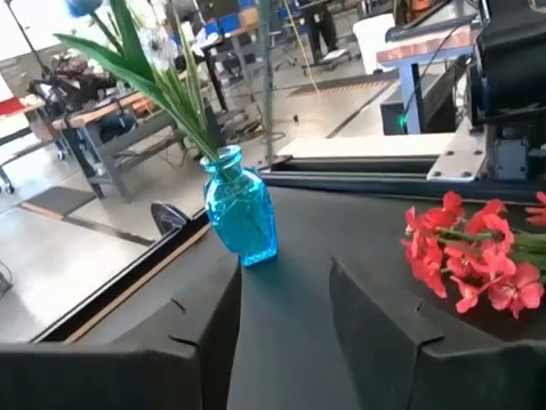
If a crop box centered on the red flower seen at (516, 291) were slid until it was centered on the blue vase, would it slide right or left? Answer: left
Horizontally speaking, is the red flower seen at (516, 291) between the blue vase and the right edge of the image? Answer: yes
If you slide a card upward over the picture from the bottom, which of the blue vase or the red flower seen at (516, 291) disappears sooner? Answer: the red flower
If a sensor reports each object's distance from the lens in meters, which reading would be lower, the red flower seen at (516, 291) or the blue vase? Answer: the red flower
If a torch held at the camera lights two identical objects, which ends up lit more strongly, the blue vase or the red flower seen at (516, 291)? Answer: the red flower
